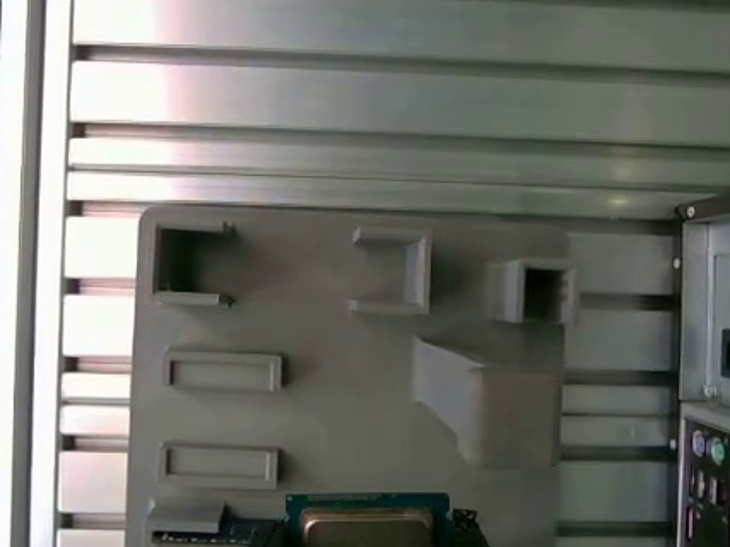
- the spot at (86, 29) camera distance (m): 0.340
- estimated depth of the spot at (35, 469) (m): 0.332
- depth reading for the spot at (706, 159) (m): 0.367
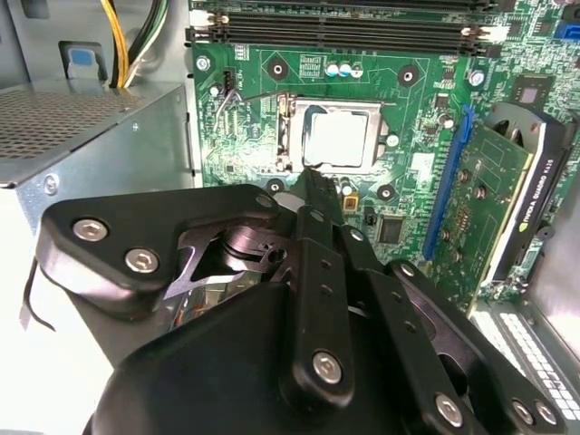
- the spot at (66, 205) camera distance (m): 0.076
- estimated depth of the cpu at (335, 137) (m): 0.220
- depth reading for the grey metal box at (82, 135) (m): 0.129
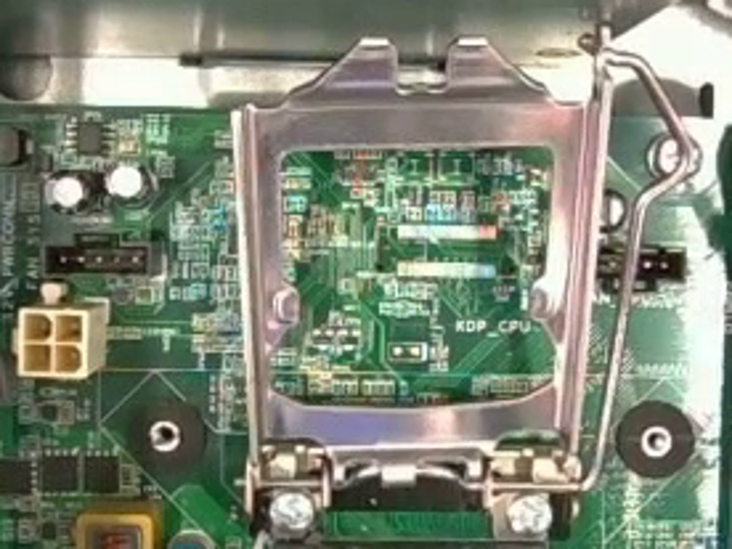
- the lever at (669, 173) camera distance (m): 0.159
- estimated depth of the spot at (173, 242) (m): 0.158
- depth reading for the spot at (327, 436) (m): 0.154
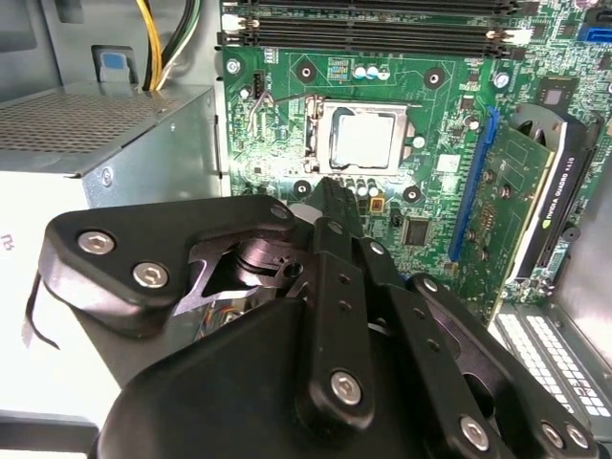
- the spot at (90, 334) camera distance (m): 0.067
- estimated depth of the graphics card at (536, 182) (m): 0.176
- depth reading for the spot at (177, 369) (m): 0.061
